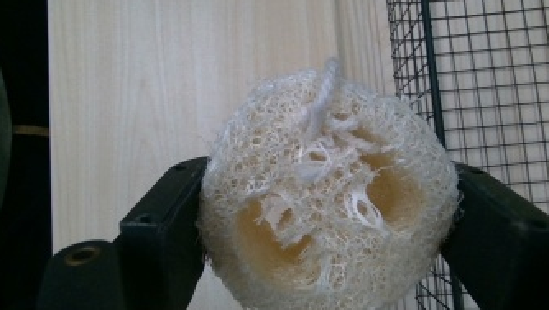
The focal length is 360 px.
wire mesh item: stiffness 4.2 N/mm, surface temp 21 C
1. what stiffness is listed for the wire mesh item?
The listed stiffness is 4.2 N/mm.
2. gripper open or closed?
It's partly open, with its jaws closed around an object.
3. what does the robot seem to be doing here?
picking up or placing a loofah
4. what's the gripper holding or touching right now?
a pale loofah sponge
5. What's the spatial distance between the spot at <17, 36> and the spot at <449, 41>, in cm?
41.3 centimetres
